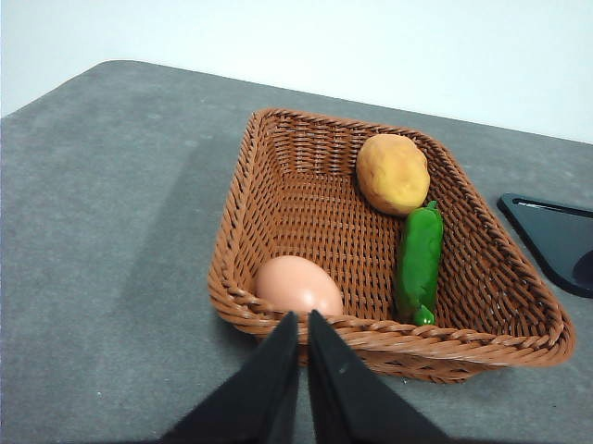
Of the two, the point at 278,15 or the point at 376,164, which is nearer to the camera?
the point at 376,164

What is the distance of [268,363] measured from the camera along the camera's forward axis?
9.0 cm

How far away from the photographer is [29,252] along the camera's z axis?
28.7 cm

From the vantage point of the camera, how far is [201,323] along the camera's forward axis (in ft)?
0.865

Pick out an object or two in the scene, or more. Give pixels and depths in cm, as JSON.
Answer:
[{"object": "orange-yellow round fruit", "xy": [394, 172], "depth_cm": 36.7}, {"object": "wicker basket", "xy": [279, 177], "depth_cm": 41.2}, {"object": "green pepper", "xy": [419, 262], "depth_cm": 29.9}, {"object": "black tray", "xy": [556, 236], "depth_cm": 43.4}, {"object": "pale egg", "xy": [298, 286], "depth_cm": 23.8}]

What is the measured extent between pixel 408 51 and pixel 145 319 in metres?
0.584

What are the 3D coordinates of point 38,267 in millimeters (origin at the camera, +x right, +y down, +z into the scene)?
(-174, 30, 278)

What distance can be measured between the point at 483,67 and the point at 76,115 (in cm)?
59.3

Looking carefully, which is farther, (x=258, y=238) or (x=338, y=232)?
(x=338, y=232)

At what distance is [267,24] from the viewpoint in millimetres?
644

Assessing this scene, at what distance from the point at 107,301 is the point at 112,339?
0.032 metres

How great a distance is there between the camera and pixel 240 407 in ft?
0.246

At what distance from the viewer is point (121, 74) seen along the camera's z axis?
615 mm

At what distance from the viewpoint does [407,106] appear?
2.353ft

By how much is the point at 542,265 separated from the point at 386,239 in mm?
151

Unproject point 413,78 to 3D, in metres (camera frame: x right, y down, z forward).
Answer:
(0.180, -0.236, 0.689)

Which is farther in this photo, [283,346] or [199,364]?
[199,364]

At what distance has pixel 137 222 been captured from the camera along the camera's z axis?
0.336m
